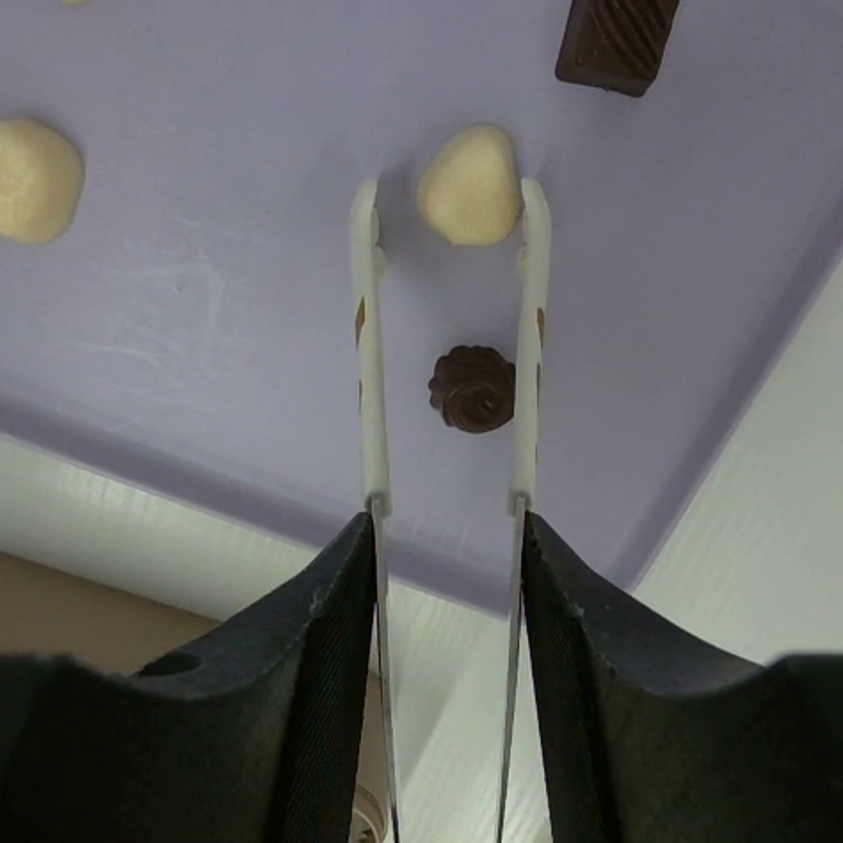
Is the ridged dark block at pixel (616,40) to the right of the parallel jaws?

yes

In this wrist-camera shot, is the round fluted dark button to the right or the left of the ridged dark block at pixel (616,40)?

left

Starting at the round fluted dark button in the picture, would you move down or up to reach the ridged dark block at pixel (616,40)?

up

